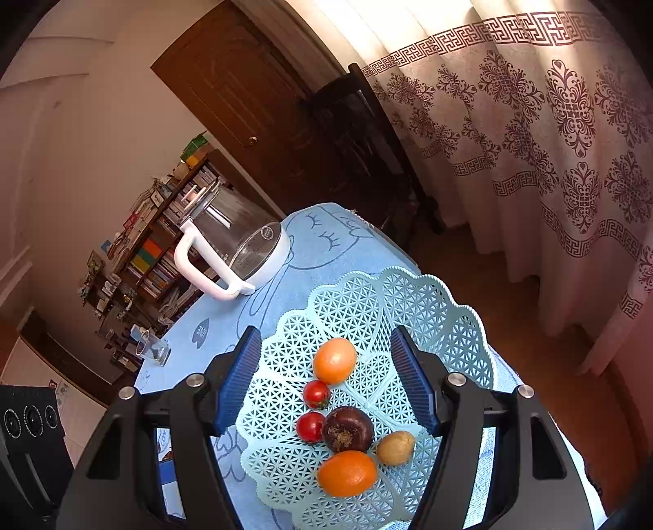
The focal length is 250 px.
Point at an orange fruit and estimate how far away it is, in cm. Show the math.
Pixel: (334, 361)
Endpoints: (320, 346), (349, 375)
Apparent size = sqrt((349 - 320)^2 + (375 - 346)^2) = 41 px
Physical size ≈ 3.6 cm
Depth = focal length * physical size / apparent size = 250 * 3.6 / 41 = 22.0 cm
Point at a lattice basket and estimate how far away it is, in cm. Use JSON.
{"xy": [363, 308], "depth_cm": 23.1}
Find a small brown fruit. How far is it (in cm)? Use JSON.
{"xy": [395, 448], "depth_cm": 13.1}
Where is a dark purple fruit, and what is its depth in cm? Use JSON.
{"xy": [347, 429], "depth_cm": 15.9}
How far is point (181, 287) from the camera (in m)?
2.269
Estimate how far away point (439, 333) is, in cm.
17.2
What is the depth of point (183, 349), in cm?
47.9
